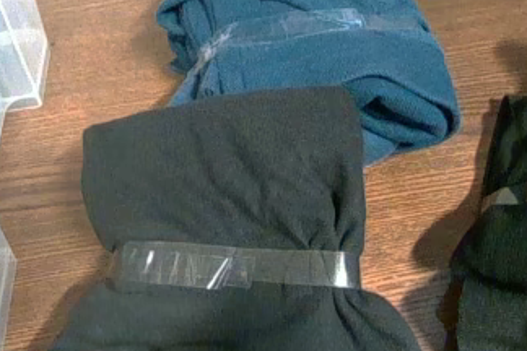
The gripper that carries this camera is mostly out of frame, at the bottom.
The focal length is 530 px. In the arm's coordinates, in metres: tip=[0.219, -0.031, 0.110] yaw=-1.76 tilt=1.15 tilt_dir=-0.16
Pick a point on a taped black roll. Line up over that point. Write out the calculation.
Taped black roll: pixel (228, 264)
Going straight down, the gripper lands: below the picture
Gap right in the picture ≈ -0.006 m
Gap up in the picture ≈ 0.059 m
Picture right, in the arm's axes = (cos(yaw), sin(yaw)) = (cos(-1.76), sin(-1.76)) = (-0.188, -0.982)
Picture up, in the arm's axes = (-sin(yaw), cos(yaw)) = (0.982, -0.188)
Move = gap right * picture right + gap up * picture up = -0.006 * (-0.188, -0.982) + 0.059 * (0.982, -0.188) = (0.059, -0.005) m
Target = tip + move = (0.219, -0.031) + (0.059, -0.005) = (0.278, -0.036) m
Length of the move = sqrt(0.059^2 + (-0.005)^2) = 0.059 m
Lined up before the move (within 0.02 m)? 0.059 >= 0.02, so no
